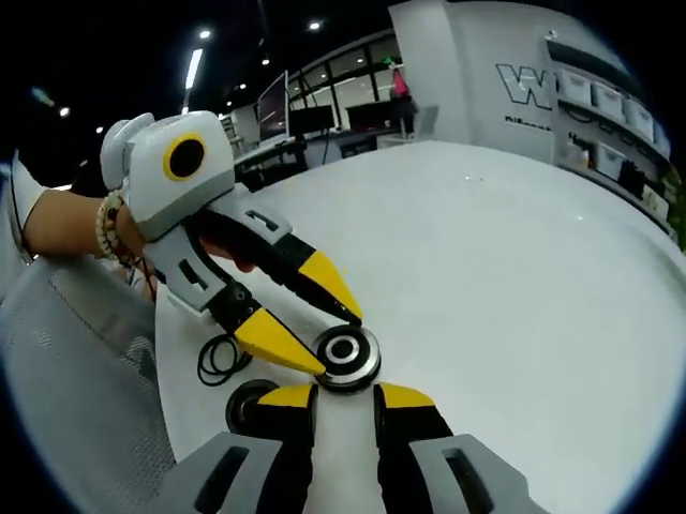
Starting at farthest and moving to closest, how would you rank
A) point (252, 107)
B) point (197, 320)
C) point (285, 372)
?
point (252, 107), point (197, 320), point (285, 372)

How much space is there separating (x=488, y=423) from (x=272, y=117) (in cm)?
89.9

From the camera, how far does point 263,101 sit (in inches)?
26.79

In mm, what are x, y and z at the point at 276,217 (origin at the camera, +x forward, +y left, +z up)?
(144, 47, 36)

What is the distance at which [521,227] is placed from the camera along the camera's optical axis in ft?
0.763

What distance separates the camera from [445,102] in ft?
5.304

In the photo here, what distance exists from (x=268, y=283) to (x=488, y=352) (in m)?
0.207

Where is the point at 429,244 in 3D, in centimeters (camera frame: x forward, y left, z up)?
(23.3, -9.0, 2.9)

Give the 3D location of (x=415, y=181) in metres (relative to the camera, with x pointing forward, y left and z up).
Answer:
(0.411, -0.138, 0.178)

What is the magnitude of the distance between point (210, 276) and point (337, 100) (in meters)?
4.520

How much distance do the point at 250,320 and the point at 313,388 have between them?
4.6cm

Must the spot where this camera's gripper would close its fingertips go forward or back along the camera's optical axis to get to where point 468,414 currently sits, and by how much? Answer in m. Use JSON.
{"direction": "back", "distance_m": 0.029}

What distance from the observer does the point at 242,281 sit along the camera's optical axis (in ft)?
0.777

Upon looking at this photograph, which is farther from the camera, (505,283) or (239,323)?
(505,283)

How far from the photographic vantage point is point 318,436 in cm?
10.3

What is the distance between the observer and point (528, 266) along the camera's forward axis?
17.7 cm

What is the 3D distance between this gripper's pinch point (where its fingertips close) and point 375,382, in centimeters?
1.6

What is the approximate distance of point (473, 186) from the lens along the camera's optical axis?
1.176ft

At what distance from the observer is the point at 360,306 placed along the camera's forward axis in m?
0.179

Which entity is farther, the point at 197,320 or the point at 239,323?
the point at 197,320

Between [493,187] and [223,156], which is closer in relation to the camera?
[223,156]

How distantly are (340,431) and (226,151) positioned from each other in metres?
0.173

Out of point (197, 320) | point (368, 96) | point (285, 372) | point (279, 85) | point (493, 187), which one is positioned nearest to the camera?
point (285, 372)

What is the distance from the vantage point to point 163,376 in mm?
141

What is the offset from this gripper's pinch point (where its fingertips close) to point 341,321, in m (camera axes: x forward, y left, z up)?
(0.044, 0.008, 0.023)

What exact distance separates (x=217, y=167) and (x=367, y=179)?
1.311 feet

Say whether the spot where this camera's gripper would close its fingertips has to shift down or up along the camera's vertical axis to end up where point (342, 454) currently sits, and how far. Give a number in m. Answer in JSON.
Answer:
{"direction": "down", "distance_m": 0.037}
